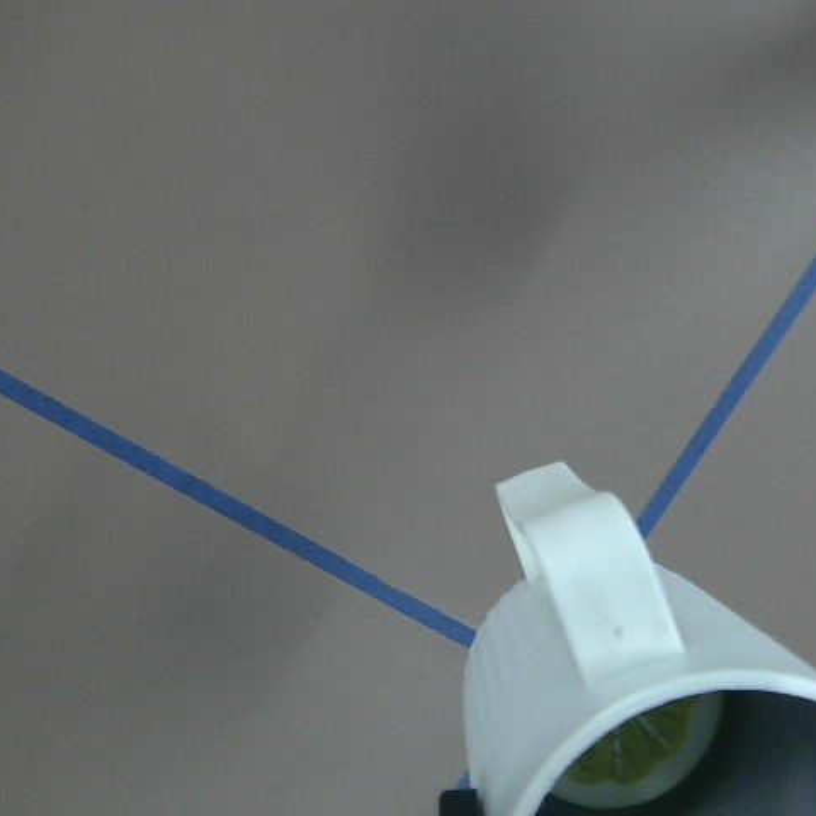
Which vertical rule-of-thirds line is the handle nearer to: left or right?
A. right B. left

A. right

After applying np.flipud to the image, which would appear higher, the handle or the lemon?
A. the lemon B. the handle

A. the lemon

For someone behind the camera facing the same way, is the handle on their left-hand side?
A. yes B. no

B. no

